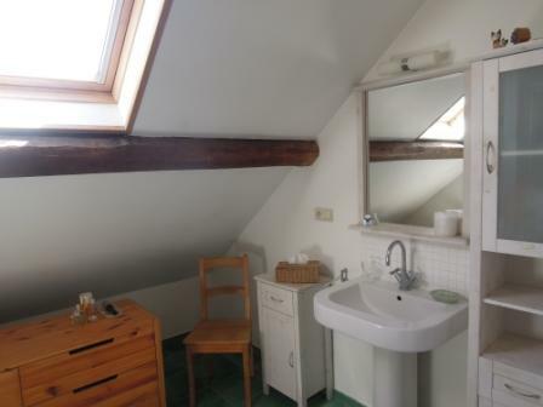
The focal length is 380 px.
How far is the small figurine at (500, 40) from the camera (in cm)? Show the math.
Edge pixels: (497, 29), (502, 47)
Physical span ~ 6.6 cm
Apparent span = sqrt((502 - 497)**2 + (47 - 29)**2) = 19 px
Distance = focal length * physical span / apparent span = 380 * 6.6 / 19 = 132.0 cm
